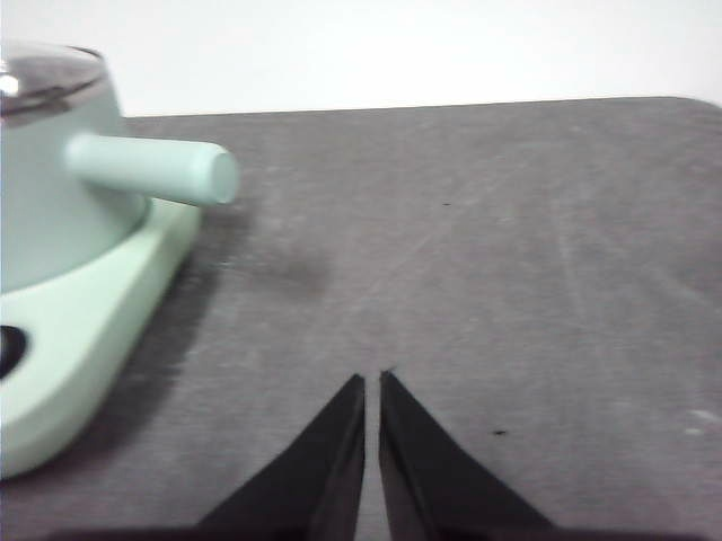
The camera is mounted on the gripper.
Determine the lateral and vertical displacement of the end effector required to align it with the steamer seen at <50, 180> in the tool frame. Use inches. 6.3 in to the left and 0.8 in up
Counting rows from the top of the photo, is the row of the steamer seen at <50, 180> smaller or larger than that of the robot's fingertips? smaller
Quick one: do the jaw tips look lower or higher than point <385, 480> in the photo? higher
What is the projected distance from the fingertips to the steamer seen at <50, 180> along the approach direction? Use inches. 5.9 in
